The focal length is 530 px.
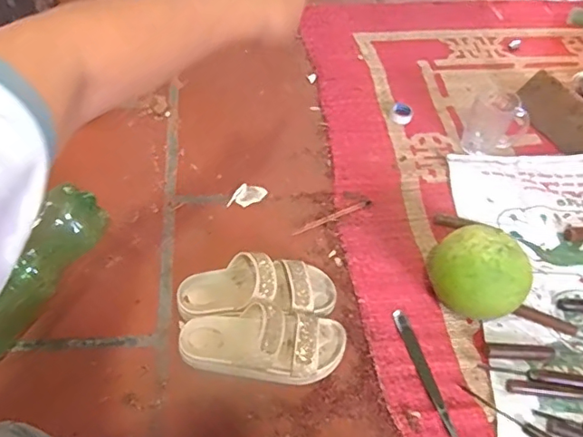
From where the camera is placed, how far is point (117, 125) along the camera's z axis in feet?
3.21

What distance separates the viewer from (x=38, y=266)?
73.2 cm

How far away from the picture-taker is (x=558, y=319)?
0.82 metres

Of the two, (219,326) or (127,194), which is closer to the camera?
(219,326)

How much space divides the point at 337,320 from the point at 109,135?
0.53 m

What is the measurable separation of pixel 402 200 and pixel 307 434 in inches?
17.63

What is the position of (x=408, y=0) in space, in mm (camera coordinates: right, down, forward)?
(295, -554, 1382)

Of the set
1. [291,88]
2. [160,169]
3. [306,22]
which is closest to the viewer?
[160,169]

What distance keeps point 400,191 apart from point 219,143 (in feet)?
1.13

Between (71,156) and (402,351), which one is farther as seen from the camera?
(71,156)

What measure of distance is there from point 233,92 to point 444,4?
64.8 centimetres

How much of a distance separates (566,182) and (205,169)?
660 millimetres

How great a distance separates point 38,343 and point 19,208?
54.2 cm

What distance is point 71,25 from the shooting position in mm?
311

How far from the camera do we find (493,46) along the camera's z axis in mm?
1259

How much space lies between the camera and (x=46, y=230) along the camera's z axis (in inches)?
29.09

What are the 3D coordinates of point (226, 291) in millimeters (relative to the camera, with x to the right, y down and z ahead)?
(-95, 106, 757)

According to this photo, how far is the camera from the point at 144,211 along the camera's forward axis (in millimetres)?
870

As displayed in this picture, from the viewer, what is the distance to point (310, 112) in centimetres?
106.4

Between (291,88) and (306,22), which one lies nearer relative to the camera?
(291,88)

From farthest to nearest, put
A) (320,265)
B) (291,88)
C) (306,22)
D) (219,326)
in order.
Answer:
(306,22), (291,88), (320,265), (219,326)

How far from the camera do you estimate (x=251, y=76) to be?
111.8cm

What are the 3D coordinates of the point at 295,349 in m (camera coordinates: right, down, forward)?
(0.004, 0.176, 0.703)
